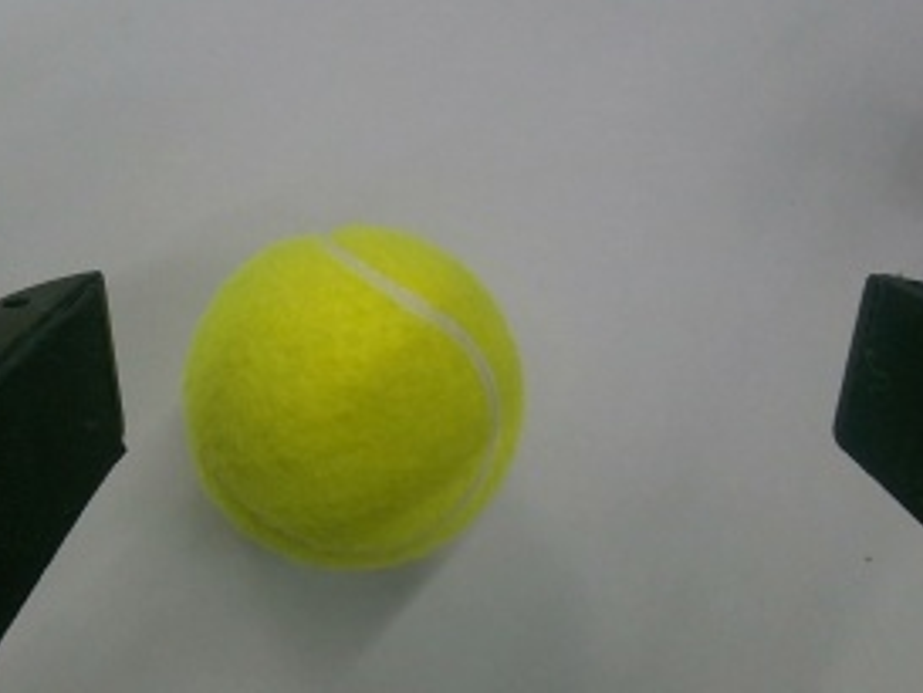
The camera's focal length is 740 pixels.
Check whether the width of the ball is under 12 cm.
Yep.

Give me the depth of the ball.
11.8 cm.

